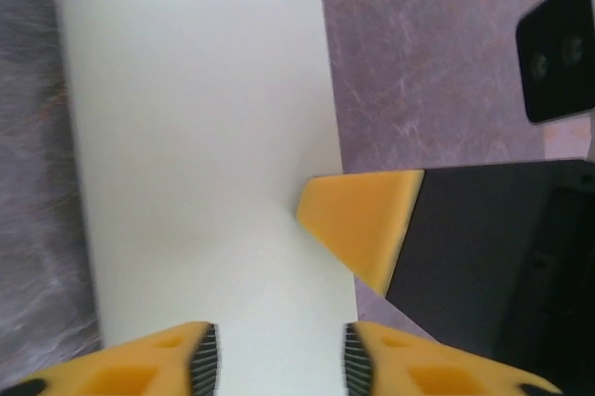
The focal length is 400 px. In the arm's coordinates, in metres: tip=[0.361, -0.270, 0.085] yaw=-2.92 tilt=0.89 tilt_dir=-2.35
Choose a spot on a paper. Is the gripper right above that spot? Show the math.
Paper: pixel (199, 170)
Spot straight below the gripper: (143, 289)
Offset right in the picture ≈ 0.022 m
Offset up in the picture ≈ 0.042 m
Picture right, in the arm's axes = (cos(yaw), sin(yaw)) = (cos(-2.92), sin(-2.92)) = (-0.976, -0.220)
Picture up, in the arm's axes = (-sin(yaw), cos(yaw)) = (0.220, -0.976)
Move = offset right * picture right + offset up * picture up = 0.022 * (-0.976, -0.220) + 0.042 * (0.220, -0.976) = (-0.012, -0.046) m
Goal = tip + move = (0.361, -0.270) + (-0.012, -0.046) = (0.349, -0.316) m
Distance to move = sqrt((-0.012)^2 + (-0.046)^2) = 0.048 m
Lined up (within 0.02 m)? 0.048 >= 0.02, so no
